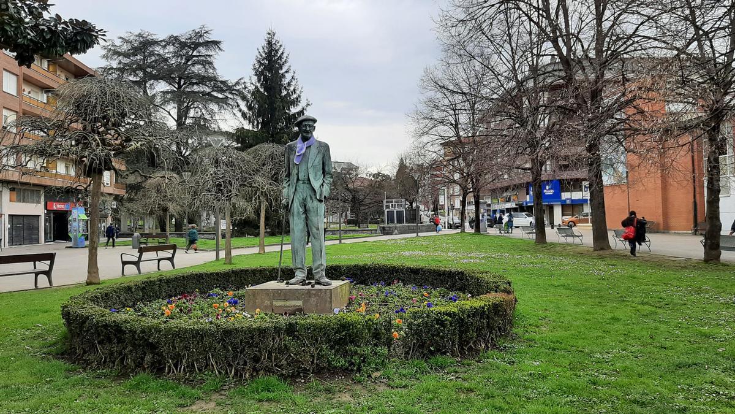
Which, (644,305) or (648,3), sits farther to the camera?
(648,3)

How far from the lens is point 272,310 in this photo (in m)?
6.76

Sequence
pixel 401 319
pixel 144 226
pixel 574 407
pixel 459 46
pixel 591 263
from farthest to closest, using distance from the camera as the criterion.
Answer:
pixel 144 226 > pixel 459 46 > pixel 591 263 > pixel 401 319 > pixel 574 407

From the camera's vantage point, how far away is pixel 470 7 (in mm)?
14953

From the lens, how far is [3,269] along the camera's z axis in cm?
1673

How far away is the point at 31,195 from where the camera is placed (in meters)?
37.9

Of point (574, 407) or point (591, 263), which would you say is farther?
point (591, 263)

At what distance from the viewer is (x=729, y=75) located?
374 inches

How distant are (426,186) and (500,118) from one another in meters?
20.9

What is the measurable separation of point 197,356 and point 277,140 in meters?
36.4

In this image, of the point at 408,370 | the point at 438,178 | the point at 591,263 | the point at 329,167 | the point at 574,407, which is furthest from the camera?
the point at 438,178

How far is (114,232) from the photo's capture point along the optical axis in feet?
99.9

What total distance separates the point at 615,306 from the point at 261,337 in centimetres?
630

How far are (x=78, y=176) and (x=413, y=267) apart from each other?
9.20 metres

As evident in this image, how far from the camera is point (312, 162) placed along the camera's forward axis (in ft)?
23.9

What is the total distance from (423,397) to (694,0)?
35.7ft

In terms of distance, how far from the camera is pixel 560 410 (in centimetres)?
387

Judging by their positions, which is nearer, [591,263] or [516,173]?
[591,263]

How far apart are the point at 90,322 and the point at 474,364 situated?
4337 millimetres

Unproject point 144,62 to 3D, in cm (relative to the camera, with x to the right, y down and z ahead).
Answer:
(-1805, -1167, 3769)

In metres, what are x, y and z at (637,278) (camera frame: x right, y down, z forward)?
(6.41, 1.68, 11.02)

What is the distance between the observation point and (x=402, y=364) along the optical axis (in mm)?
4988

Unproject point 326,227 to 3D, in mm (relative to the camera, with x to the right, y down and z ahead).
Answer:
(-4381, 2174, 50000)
